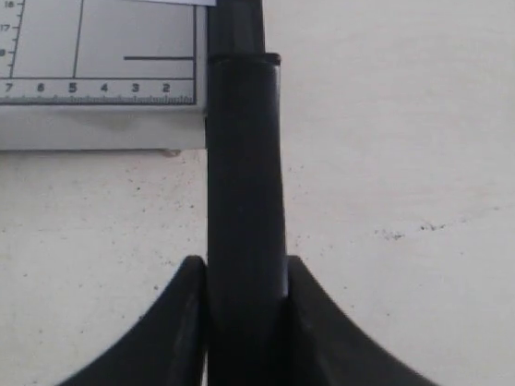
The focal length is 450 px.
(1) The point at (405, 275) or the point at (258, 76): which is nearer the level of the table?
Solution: point at (405, 275)
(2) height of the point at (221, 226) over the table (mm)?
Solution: 74
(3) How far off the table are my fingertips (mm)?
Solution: 48
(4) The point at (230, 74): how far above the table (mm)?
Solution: 76
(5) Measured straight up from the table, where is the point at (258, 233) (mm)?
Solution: 75
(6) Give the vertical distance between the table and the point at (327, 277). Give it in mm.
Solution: 0
